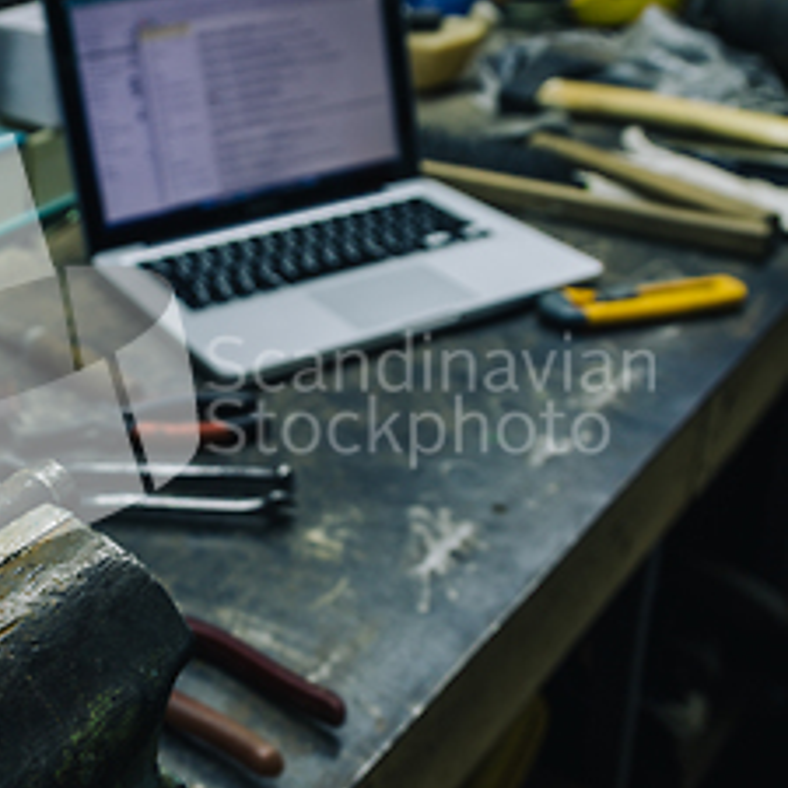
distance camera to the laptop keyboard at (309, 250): 131.3 cm
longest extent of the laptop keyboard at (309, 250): 26.0 cm
